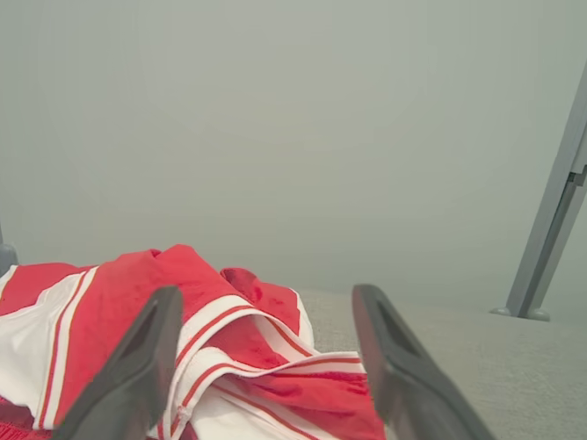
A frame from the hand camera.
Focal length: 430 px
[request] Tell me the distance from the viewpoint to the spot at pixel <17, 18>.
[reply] Roughly 67.4 centimeters.
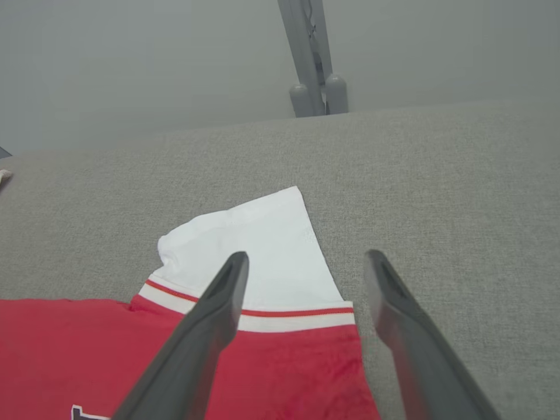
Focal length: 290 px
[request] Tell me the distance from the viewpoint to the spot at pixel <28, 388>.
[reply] Roughly 20.3 centimeters.
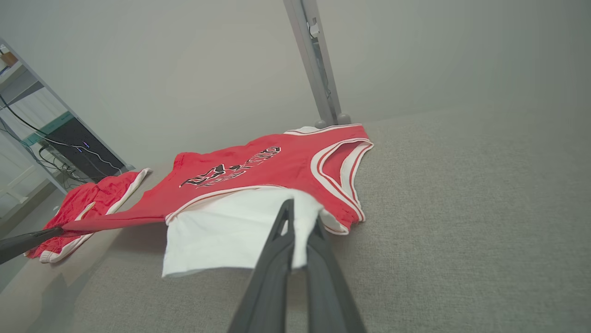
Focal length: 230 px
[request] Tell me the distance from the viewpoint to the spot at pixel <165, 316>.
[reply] Roughly 23.7 centimeters.
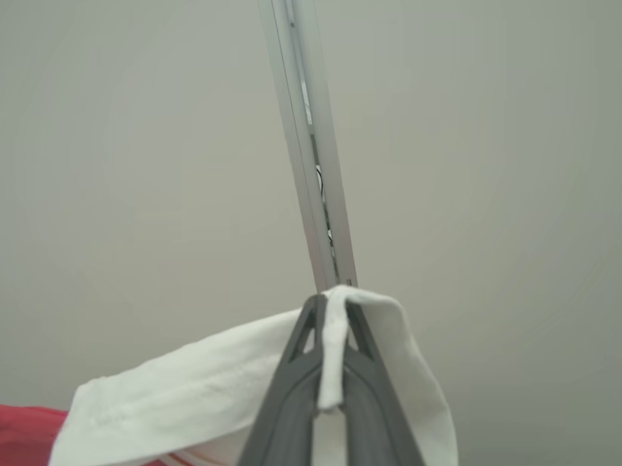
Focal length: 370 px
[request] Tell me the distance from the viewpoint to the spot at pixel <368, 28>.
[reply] Roughly 52.1 centimeters.
